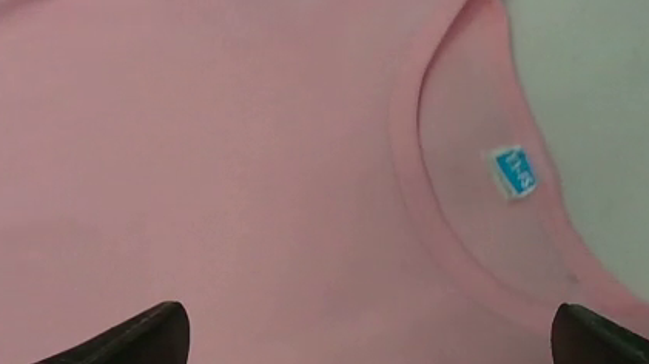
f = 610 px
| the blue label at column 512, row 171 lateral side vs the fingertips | right |
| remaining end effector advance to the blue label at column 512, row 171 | 0.13 meters |
